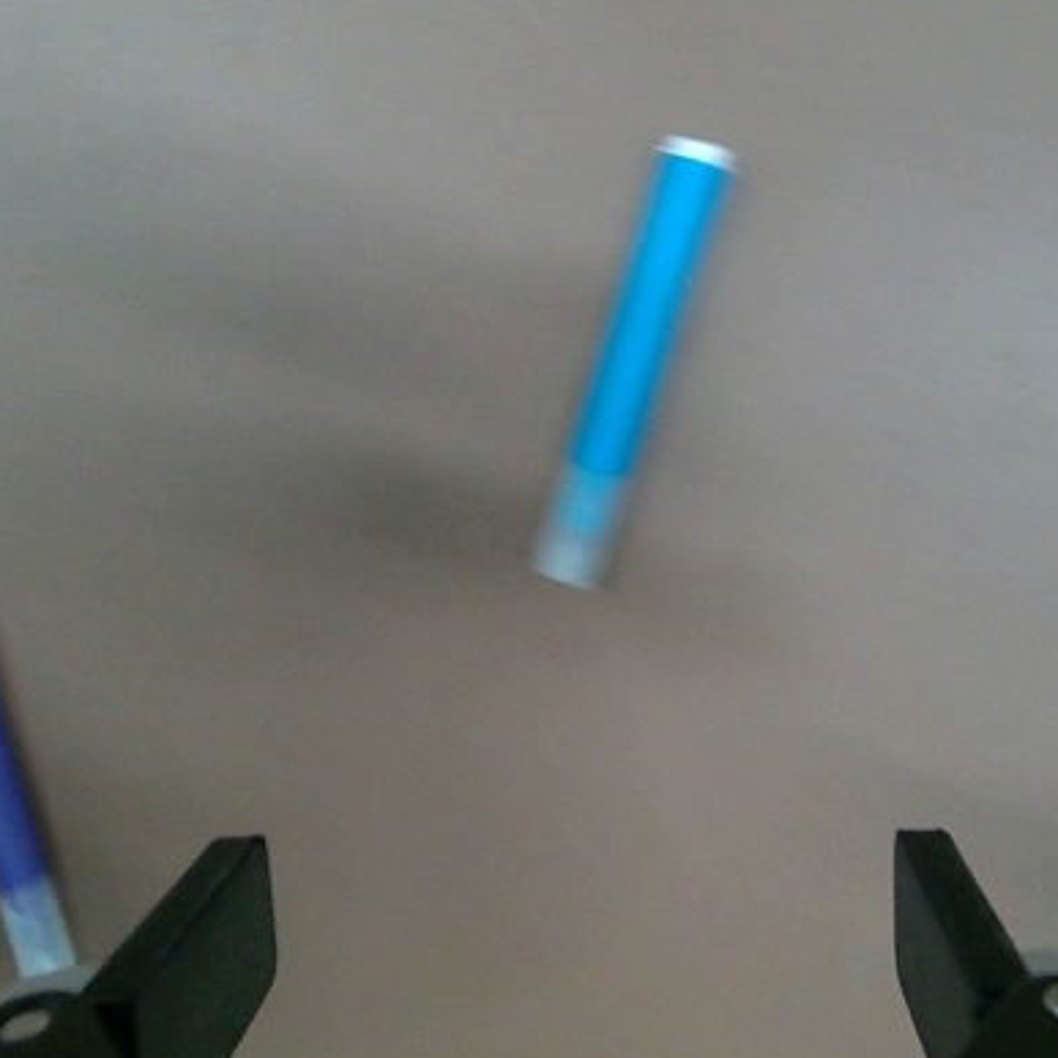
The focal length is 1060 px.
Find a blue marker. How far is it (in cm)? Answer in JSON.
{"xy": [693, 173], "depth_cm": 29.1}
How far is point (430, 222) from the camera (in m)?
0.310
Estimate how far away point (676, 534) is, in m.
0.318
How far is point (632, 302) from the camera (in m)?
0.299
